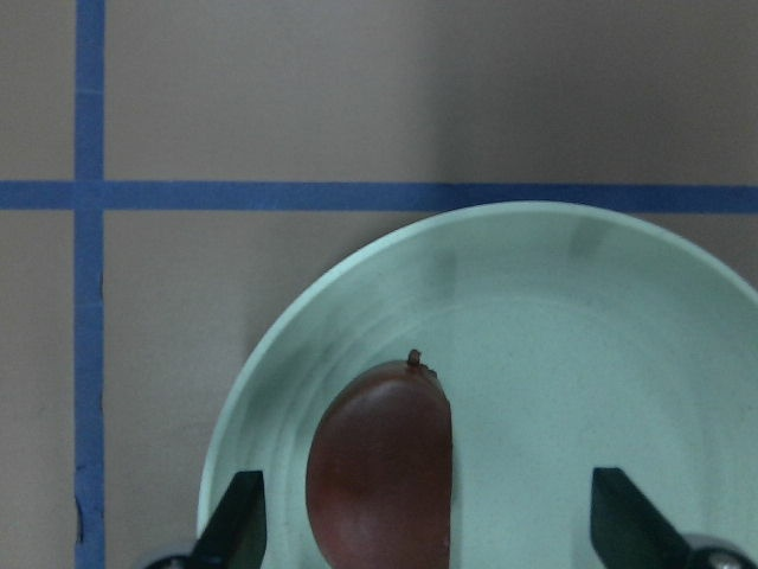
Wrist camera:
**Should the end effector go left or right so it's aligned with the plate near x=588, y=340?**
right

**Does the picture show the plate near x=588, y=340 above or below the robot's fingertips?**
above

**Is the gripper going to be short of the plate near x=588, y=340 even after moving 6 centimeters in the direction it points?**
no

